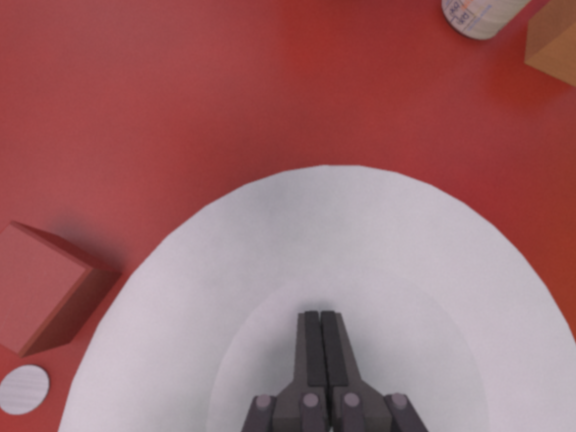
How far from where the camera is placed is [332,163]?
0.599 feet

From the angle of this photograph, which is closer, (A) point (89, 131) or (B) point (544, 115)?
(A) point (89, 131)

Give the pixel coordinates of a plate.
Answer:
(361, 262)

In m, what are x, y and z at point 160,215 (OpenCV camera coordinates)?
(-0.067, -0.001, 0.158)

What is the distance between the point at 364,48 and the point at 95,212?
0.200 metres

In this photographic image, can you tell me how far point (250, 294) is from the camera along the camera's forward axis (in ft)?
0.492

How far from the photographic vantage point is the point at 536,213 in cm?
20.0

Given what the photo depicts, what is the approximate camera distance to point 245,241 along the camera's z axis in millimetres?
150

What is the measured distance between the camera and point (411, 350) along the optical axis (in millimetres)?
159

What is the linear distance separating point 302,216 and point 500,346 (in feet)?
0.426

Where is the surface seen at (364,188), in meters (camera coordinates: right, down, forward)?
(0.043, -0.015, 0.165)

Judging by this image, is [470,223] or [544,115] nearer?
[470,223]

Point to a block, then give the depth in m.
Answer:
(38, 289), 0.110 m

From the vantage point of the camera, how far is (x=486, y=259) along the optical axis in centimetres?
16.8

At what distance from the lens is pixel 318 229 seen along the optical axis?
16.0cm

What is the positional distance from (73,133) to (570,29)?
32.6cm

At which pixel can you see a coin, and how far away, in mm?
[24,389], 130 mm

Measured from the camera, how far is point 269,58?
194mm

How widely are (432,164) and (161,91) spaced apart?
175 mm
